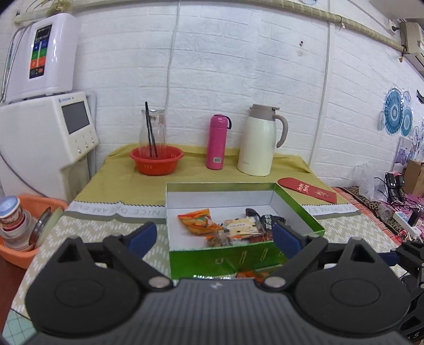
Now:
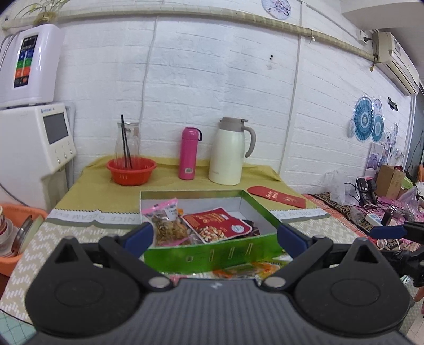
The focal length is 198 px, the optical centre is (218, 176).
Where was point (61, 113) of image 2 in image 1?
[82, 102]
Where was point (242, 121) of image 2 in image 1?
[274, 109]
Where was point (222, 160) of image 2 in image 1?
[252, 149]
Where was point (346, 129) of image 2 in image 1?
[376, 121]
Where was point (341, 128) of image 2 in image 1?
[372, 119]
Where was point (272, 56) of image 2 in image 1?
[302, 42]
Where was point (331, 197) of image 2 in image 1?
[360, 191]
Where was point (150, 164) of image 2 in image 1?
[176, 153]
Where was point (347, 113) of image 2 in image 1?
[377, 105]
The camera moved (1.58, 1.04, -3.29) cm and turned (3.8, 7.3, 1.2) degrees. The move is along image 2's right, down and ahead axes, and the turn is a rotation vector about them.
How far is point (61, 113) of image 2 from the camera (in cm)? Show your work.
In image 1: (82, 102)
Lens distortion: too large to triangulate
Depth by eye ~ 53.3 cm
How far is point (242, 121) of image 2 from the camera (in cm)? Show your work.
In image 1: (274, 109)
Lens distortion: small
With the camera's turn undone = (274, 109) rotated by (-3.8, -7.3, -1.2) degrees = (246, 124)
Disparity in x = 246 - 242 = 4 px, too small to triangulate
Depth by eye ~ 72.2 cm
